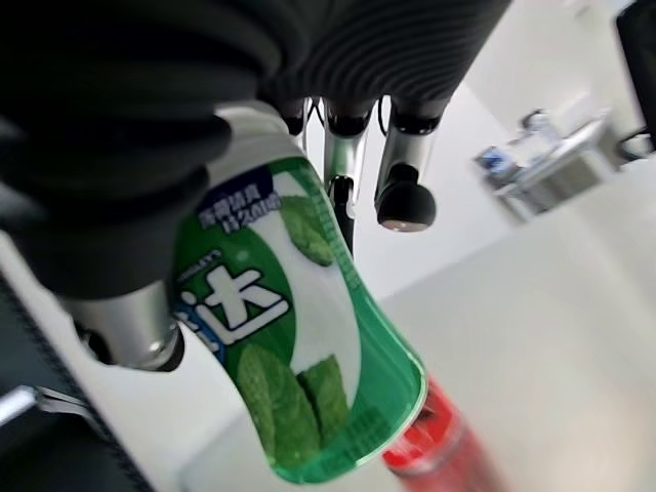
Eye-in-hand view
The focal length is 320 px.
[request] How far away does the surface at x=229, y=329 sit from the point where this was shot, in cm? Write numbers in words.
[reply] eight centimetres
[request] The surface at x=351, y=185 to the surface at x=229, y=329, how far, in cm? Write numbers in words.
[reply] ten centimetres
[request] Can you tell how far the surface at x=458, y=67 is from the camera, in cm? Write numbers in words.
[reply] eight centimetres
